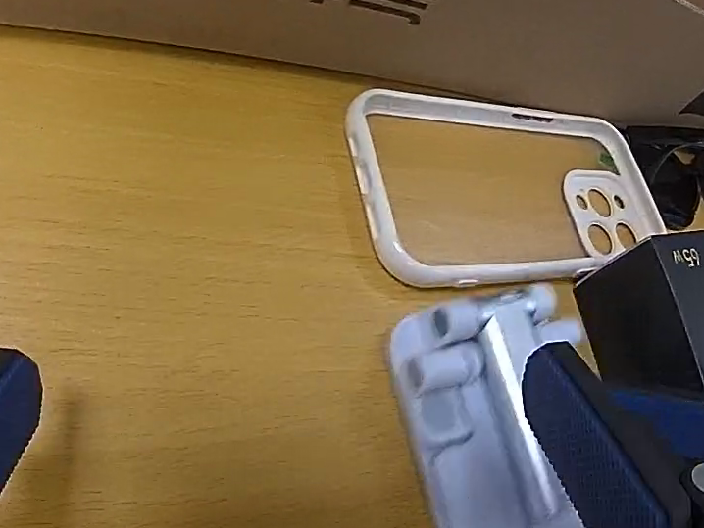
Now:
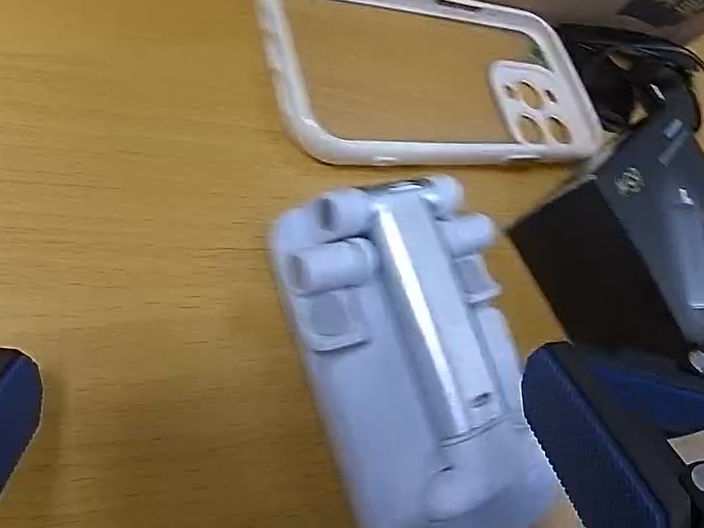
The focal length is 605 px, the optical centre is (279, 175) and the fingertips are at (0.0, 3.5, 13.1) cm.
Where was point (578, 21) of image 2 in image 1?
[645, 122]
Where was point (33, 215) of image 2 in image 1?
[129, 338]
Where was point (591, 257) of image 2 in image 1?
[642, 324]
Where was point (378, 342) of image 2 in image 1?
[480, 436]
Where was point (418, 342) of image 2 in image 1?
[515, 435]
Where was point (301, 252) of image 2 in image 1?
[418, 356]
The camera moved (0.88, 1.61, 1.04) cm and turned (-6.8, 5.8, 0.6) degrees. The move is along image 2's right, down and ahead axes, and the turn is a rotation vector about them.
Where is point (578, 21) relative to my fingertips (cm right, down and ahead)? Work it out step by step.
Same point in image 1: (645, 122)
Lens distortion: too large to triangulate
Depth by eye ~ 27.3 cm
Right of the camera ~ 15.2 cm
Down from the camera ~ -7.9 cm
From the fingertips = (right, down, depth) - fingertips = (15.2, -7.9, 27.3) - (0.0, 3.5, 13.1) = (15.2, -11.4, 14.2) cm
Between the fingers? no
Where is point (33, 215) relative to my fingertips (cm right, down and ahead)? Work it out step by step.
Same point in image 1: (129, 338)
Lens distortion: too large to triangulate
Depth by eye ~ 14.1 cm
Right of the camera ~ -6.1 cm
Down from the camera ~ 1.0 cm
From the fingertips = (right, down, depth) - fingertips = (-6.1, 1.0, 14.1) - (0.0, 3.5, 13.1) = (-6.1, -2.5, 1.0) cm
Between the fingers? no
